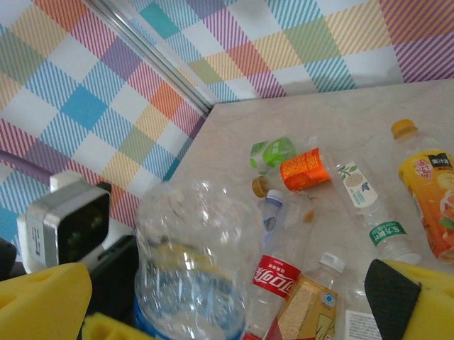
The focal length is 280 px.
[request] Left of the end effector or right of it, where's the juice bottle at pixel (424,163)? Tell me briefly.
[reply] Pretty sure it's right.
[request] What is the separation between the fingertips and the orange cap at pixel (404,127)? Tell me briefly.
[reply] Estimated at 0.413 m.
[request] How far is it, along the gripper's heading, from the fingertips to the juice bottle at pixel (424,163)? Tell me briefly.
[reply] 0.244 m or so.
